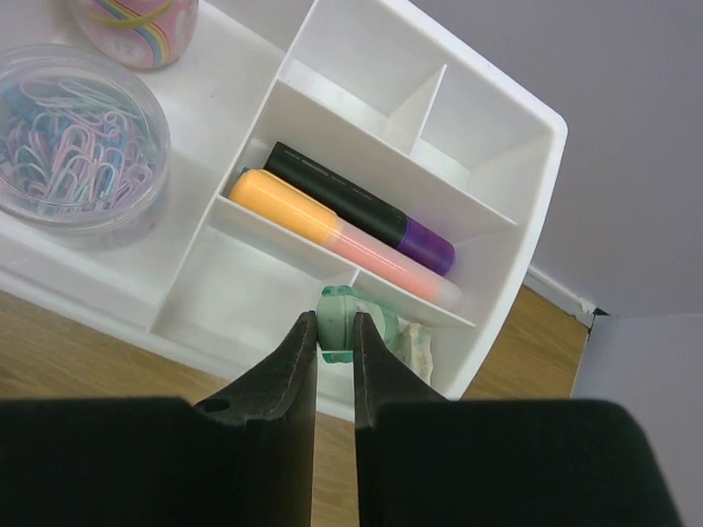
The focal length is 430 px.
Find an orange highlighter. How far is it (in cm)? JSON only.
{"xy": [259, 191], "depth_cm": 16.8}
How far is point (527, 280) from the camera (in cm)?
54.6
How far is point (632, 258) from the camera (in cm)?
45.7
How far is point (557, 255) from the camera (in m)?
0.512
